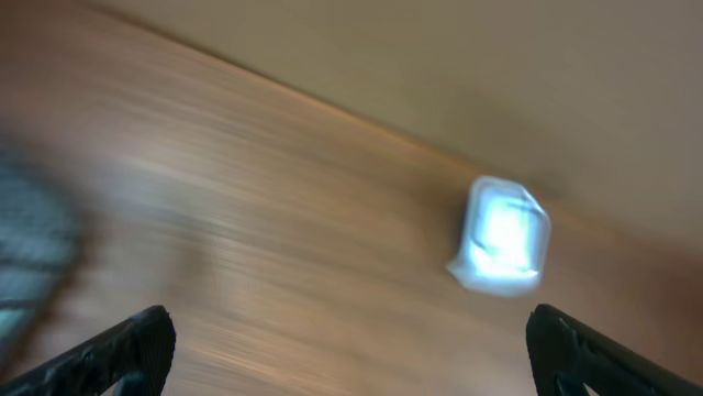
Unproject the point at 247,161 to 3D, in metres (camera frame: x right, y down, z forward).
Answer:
(-0.144, -0.052, 0.489)

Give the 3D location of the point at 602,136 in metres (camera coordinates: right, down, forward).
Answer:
(0.311, -0.078, 0.441)

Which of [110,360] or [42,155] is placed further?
[42,155]

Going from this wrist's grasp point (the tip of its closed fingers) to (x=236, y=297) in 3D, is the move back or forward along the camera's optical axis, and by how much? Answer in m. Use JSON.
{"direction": "forward", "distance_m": 0.329}

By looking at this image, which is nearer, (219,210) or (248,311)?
(248,311)

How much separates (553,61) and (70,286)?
572 millimetres

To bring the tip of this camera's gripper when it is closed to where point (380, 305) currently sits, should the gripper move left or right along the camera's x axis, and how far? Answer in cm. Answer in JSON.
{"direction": "right", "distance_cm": 3.7}

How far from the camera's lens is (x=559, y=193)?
0.573m

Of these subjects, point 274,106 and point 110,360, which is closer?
point 110,360

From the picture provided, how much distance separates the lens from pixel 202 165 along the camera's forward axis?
47.1 centimetres

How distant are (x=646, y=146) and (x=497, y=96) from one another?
0.194 meters

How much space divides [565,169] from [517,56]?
221mm

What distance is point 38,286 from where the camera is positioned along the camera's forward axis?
364mm

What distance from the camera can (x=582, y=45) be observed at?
0.347m

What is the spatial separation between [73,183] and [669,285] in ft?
2.955

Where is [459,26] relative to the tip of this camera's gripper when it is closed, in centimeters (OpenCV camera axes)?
(11.2, -21.2, 27.3)

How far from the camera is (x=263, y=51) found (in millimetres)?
490

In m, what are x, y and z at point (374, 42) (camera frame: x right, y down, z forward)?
(0.025, -0.185, 0.420)

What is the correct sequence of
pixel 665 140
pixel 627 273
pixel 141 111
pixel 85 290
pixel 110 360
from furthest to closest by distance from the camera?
1. pixel 627 273
2. pixel 141 111
3. pixel 665 140
4. pixel 85 290
5. pixel 110 360

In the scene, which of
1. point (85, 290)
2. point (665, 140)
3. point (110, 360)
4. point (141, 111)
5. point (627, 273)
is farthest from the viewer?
point (627, 273)

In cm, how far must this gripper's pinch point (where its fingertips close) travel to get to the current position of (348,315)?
37.1

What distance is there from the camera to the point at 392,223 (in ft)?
1.670

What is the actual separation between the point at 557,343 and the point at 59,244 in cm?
46.7

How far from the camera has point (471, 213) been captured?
1.562 feet

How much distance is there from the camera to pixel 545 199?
23.33 inches

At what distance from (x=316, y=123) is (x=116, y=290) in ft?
1.092

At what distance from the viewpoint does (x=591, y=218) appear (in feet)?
1.980
